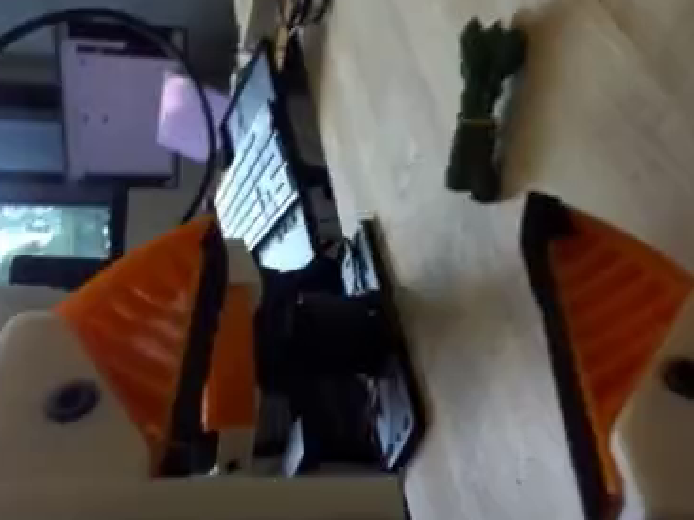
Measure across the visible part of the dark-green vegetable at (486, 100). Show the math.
True span: about 10.0 cm
Edge pixels: (475, 199), (495, 24)
Apparent span = sqrt((495 - 475)^2 + (199 - 24)^2) = 176 px
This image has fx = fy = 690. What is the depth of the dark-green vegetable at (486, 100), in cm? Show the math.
Depth = focal length * true span / apparent span = 690 * 10.0 / 176 = 39.2 cm
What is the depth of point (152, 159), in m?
3.278
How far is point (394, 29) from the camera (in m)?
0.602
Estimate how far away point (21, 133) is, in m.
4.001
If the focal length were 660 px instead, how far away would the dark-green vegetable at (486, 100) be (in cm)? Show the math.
Depth = focal length * true span / apparent span = 660 * 10.0 / 176 = 37.5 cm
